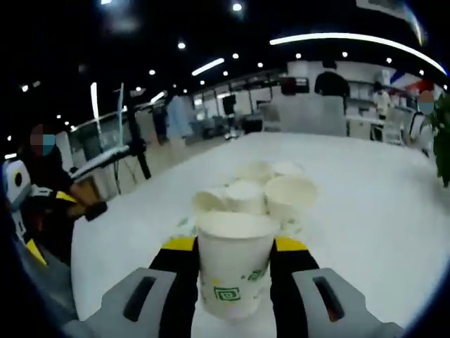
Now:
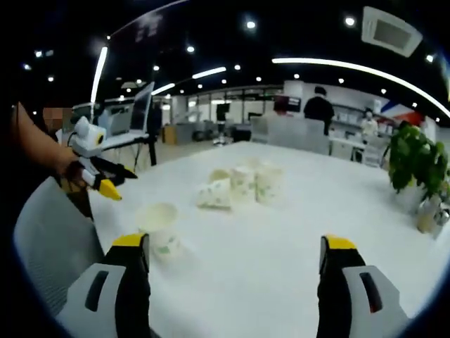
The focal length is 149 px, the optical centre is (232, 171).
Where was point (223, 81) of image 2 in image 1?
[225, 73]
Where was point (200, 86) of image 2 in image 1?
[202, 82]
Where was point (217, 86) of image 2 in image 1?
[220, 79]
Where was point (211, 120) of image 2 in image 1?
[220, 115]
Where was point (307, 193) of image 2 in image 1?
[346, 207]
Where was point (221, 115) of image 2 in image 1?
[229, 109]
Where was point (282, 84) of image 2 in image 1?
[285, 67]
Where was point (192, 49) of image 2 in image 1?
[183, 45]
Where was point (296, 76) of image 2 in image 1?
[298, 56]
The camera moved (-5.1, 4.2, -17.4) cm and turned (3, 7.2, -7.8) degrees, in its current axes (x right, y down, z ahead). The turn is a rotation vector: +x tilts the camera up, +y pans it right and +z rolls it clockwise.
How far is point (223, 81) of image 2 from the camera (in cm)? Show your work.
In image 1: (225, 73)
Lens distortion: too large to triangulate
Depth ≈ 513.8 cm
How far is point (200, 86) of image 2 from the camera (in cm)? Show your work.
In image 1: (202, 82)
Lens distortion: too large to triangulate
Depth ≈ 523.5 cm
